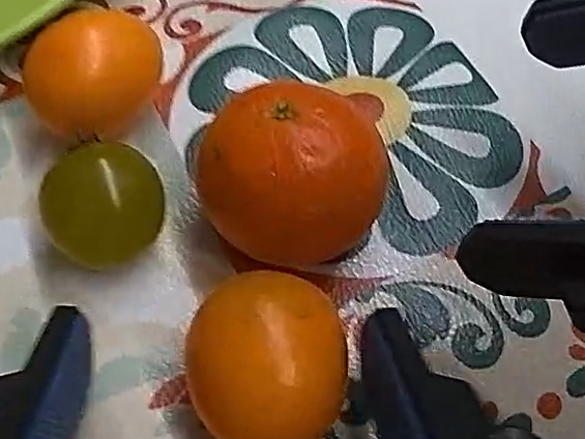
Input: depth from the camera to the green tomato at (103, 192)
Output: 133 mm or so.
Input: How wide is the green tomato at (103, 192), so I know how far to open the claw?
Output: About 27 mm.
